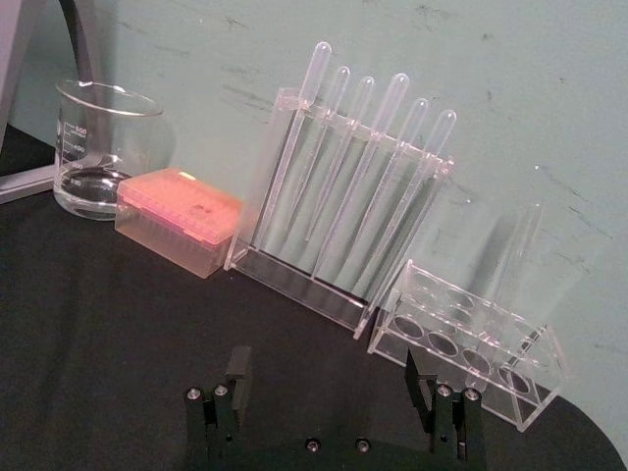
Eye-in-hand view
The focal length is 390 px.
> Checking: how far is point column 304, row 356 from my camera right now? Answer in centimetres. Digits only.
32.7
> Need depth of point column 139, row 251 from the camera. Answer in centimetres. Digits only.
37.0
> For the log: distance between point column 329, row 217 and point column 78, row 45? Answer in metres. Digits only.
0.299
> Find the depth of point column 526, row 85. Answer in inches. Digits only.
12.6
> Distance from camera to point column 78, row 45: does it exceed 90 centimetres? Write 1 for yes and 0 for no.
0
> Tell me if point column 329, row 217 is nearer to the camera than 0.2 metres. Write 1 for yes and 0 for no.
0
